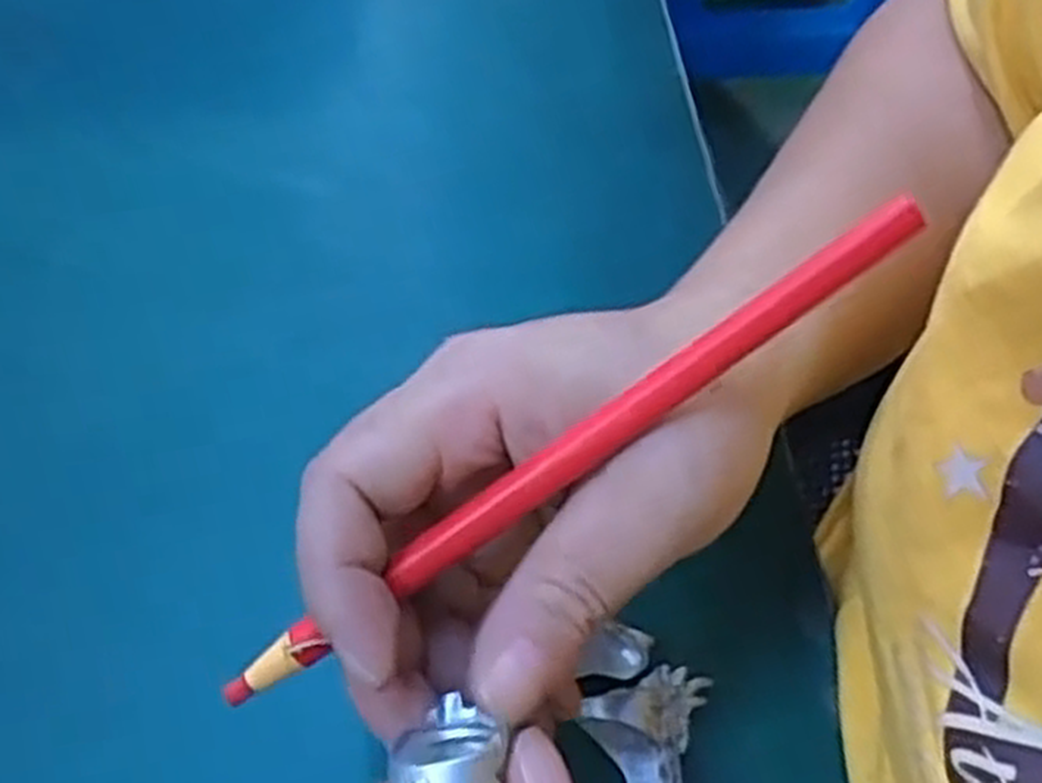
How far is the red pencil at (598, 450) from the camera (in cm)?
21.7
